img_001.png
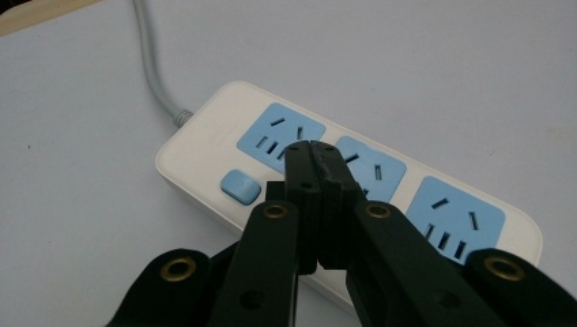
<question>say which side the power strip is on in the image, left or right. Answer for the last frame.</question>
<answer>right</answer>
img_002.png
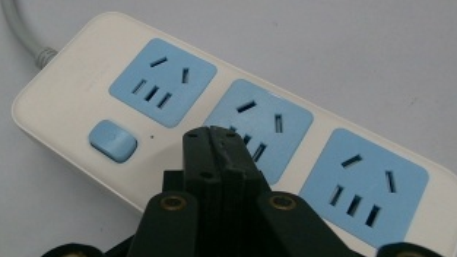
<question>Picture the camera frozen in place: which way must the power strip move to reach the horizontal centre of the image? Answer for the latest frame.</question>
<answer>right</answer>
